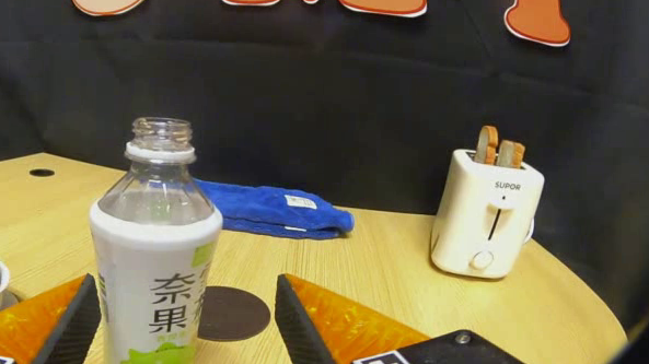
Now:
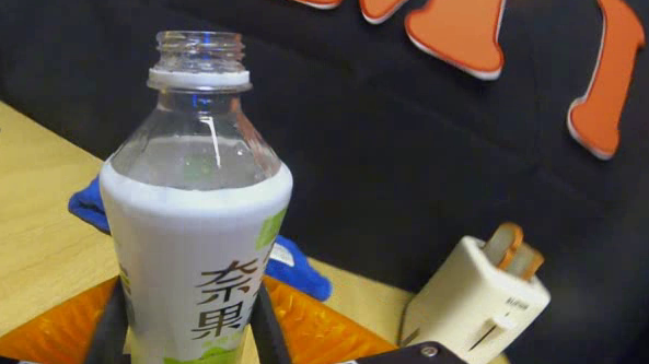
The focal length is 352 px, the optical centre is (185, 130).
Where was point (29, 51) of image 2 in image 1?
[55, 103]
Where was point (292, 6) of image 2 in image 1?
[250, 10]
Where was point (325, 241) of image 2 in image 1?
[340, 186]
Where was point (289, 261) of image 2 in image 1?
[312, 206]
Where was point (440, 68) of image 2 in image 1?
[378, 20]
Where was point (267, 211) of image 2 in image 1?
moved
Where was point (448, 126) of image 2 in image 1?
[403, 64]
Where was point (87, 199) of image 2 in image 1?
hidden
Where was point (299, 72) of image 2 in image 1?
[273, 59]
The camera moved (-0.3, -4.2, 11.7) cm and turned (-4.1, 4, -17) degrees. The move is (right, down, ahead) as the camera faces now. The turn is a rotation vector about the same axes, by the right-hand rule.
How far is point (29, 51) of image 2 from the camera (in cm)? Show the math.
In image 1: (55, 103)
Lens distortion: too large to triangulate
Estimated depth ≈ 64.7 cm
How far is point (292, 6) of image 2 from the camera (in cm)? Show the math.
In image 1: (250, 10)
Lens distortion: too large to triangulate
Estimated depth ≈ 40.9 cm
